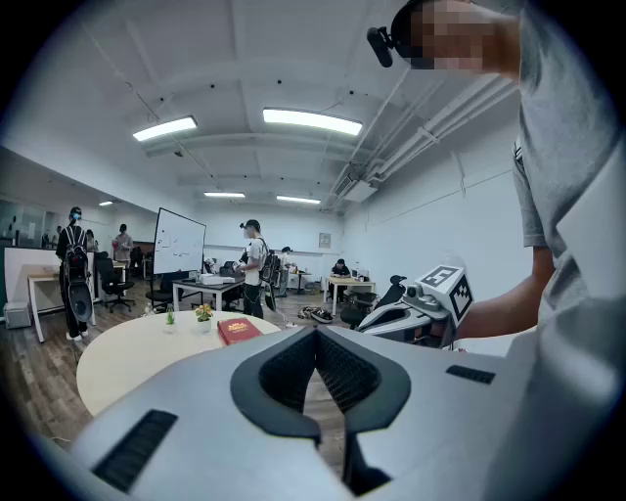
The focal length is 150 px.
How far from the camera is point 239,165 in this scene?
10.907 ft

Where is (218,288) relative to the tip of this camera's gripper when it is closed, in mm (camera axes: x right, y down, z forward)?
(-1215, 423, 1575)

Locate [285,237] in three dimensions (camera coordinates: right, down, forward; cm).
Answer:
(-98.6, -50.4, 524.3)

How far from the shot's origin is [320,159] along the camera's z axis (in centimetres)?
307.4

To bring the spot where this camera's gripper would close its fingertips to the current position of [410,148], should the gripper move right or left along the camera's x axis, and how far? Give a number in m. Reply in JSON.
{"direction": "right", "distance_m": 1.396}

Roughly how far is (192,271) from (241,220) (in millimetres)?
3208

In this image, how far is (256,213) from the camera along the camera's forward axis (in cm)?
514.2

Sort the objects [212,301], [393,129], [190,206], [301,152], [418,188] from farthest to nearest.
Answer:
[190,206] > [212,301] > [301,152] > [418,188] > [393,129]

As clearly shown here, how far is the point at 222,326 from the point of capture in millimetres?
672

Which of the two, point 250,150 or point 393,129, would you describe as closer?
point 393,129

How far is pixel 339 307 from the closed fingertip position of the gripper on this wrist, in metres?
3.768

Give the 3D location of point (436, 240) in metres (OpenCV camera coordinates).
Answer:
(1.709, -0.152, 1.678)

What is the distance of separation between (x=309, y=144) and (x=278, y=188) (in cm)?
174.8

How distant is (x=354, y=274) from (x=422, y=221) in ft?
7.311

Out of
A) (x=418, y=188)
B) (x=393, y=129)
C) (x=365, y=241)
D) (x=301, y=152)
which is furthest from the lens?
(x=365, y=241)

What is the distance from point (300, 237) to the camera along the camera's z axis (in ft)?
17.450

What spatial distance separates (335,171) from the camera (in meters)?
3.490

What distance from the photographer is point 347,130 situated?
1.564 meters

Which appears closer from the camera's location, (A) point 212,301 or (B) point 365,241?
(A) point 212,301

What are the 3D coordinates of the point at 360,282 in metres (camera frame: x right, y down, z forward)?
(1.099, 0.714, 3.253)

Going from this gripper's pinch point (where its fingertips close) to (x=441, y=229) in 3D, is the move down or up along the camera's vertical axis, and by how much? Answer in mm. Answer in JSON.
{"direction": "up", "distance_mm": 347}

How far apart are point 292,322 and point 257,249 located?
1.573 metres

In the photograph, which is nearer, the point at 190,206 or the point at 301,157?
the point at 301,157

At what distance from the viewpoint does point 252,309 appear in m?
1.946

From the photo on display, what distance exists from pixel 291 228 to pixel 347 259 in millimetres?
2267

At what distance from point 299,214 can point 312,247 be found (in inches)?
50.69

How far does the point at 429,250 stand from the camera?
1.792 metres
